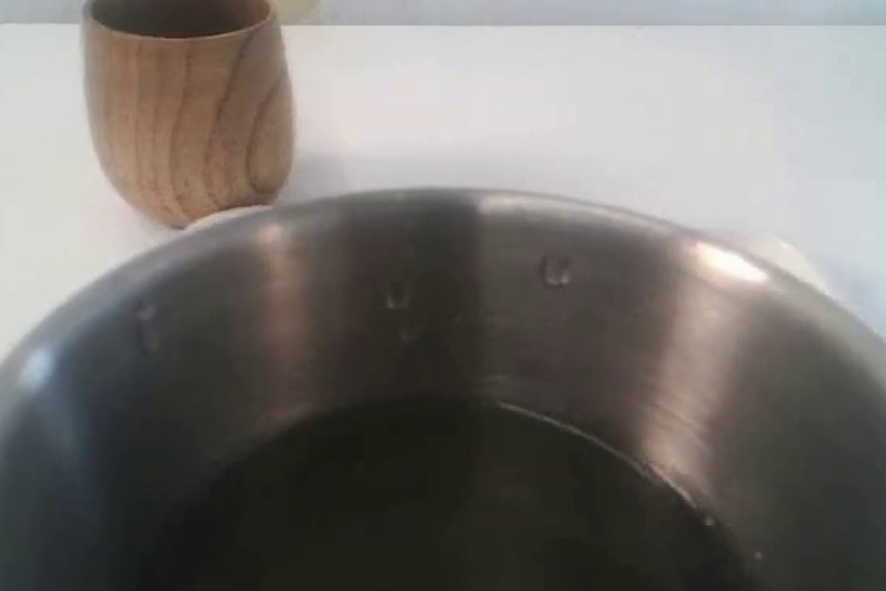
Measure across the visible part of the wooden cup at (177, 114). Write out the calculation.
Real size: about 7.3 cm
Opposite edges: (87, 114), (292, 114)
Size in the image = 292 - 87 = 205 px
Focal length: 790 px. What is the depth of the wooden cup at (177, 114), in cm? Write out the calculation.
Distance from the camera = focal length * real size / size in the image = 790 * 7.3 / 205 = 28.1 cm
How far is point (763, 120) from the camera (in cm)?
43.6
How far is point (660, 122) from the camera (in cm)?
42.7
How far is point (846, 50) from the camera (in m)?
0.538
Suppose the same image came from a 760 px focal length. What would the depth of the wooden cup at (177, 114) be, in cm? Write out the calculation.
Distance from the camera = focal length * real size / size in the image = 760 * 7.3 / 205 = 27.1 cm
